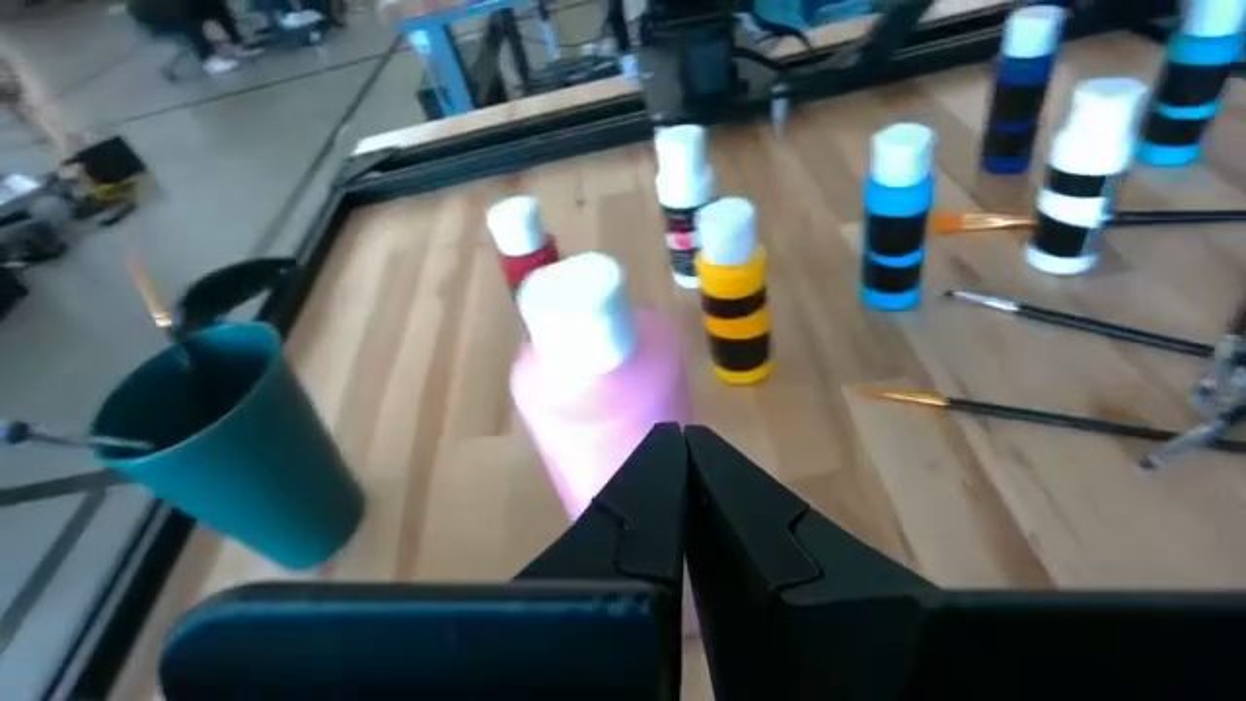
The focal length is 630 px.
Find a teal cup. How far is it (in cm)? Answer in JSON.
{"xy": [244, 466], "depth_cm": 25.7}
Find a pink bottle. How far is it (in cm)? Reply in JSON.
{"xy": [598, 386], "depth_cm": 16.3}
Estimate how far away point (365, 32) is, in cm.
494.4
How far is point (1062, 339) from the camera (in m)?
0.32
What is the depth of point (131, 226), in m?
3.18
